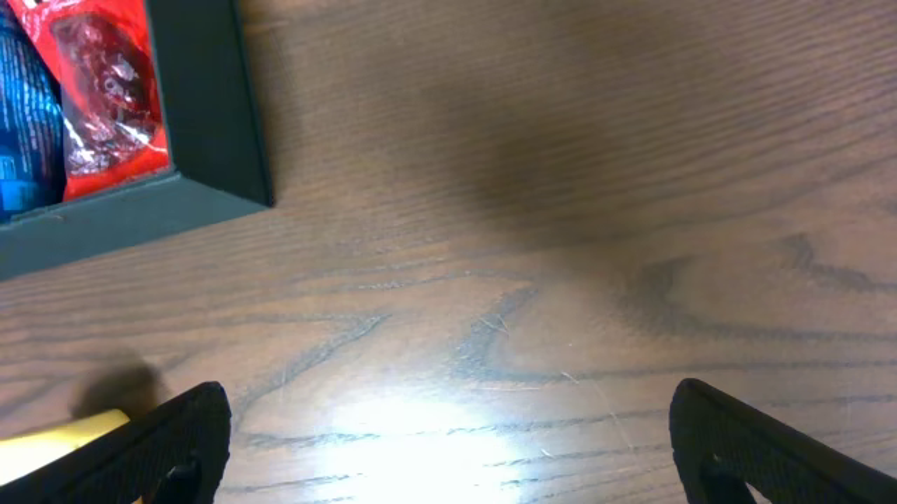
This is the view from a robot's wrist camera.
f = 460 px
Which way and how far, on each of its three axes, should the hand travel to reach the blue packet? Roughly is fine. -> Left by 9 inches, up by 0 inches and forward by 7 inches.
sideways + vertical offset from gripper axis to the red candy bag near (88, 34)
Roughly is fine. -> Left by 7 inches and up by 3 inches.
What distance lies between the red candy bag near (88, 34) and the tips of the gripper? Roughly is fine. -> 10 inches.
